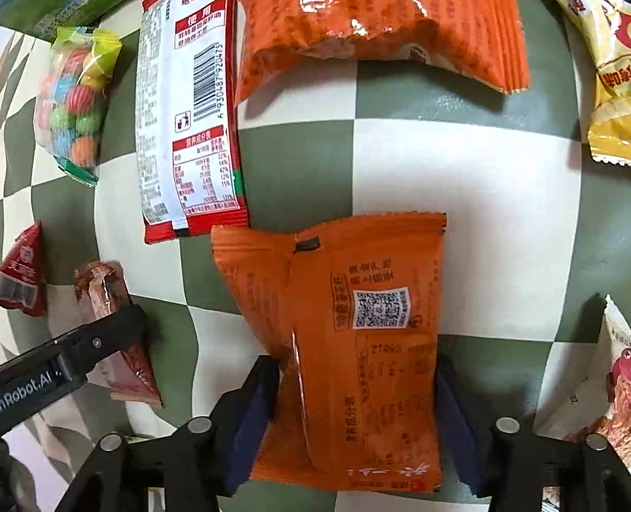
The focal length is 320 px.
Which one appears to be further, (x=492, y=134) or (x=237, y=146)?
(x=237, y=146)

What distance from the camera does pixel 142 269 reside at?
161 mm

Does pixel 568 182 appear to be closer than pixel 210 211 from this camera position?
Yes

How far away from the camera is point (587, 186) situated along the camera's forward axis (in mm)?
83

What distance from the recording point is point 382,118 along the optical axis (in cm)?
10.6

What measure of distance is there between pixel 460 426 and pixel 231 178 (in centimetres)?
12.1

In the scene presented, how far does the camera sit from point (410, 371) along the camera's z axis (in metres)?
0.099

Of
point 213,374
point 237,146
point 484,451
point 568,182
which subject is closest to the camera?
point 484,451

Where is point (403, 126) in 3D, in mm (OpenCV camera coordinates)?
(30, -47, 104)

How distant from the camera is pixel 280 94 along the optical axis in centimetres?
11.7

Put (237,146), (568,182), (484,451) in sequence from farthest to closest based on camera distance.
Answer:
(237,146) → (568,182) → (484,451)

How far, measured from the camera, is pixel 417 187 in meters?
0.105

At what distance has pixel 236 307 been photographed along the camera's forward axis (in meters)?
0.142

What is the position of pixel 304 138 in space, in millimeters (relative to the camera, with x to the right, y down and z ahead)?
(-5, -45, 116)

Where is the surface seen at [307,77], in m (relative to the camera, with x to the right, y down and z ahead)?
(-0.005, -0.071, 0.113)

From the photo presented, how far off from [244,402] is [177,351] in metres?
0.096

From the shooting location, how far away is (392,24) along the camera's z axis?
0.243 ft

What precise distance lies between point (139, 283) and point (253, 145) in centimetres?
10.4

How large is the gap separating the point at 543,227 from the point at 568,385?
6.6cm

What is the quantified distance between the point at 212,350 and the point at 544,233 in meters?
0.156

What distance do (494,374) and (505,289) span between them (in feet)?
0.113

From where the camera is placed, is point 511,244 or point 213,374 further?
point 213,374

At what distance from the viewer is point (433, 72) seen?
9.8cm
